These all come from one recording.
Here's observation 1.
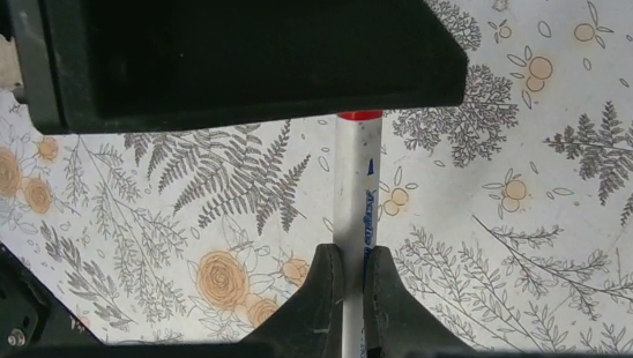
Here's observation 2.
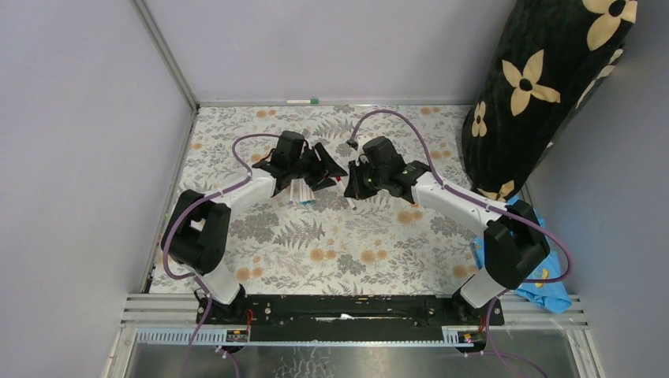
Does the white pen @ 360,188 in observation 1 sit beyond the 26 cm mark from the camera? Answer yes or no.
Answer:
no
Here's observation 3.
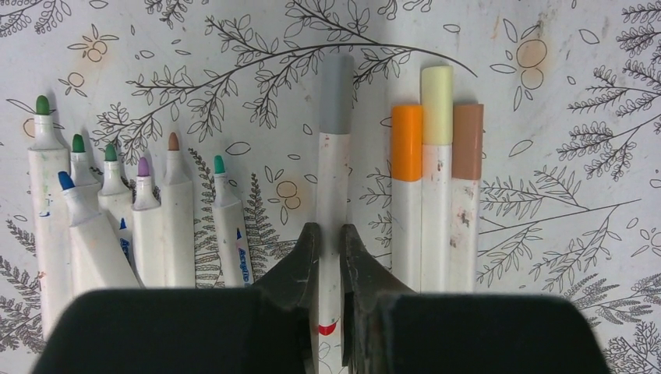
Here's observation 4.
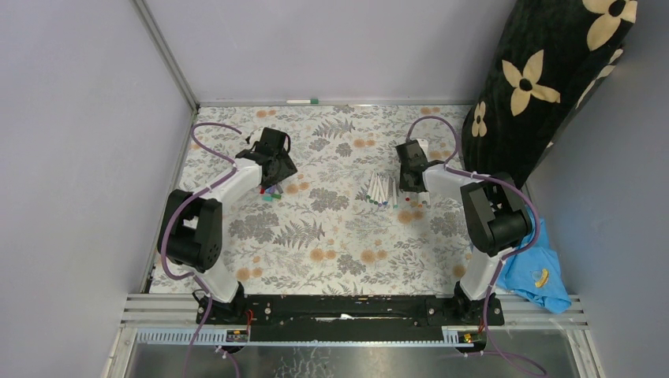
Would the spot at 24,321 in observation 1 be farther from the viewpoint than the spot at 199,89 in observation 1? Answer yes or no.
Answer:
yes
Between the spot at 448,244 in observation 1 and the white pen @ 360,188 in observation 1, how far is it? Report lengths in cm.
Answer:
14
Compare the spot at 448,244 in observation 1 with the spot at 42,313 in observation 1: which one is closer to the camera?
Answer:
spot at 448,244 in observation 1
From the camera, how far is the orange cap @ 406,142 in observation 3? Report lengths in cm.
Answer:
14
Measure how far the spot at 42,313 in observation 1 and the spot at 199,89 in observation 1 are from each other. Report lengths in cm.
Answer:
38
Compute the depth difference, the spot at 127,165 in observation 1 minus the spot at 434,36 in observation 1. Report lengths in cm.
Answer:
25
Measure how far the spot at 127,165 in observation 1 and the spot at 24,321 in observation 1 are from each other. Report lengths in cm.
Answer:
17
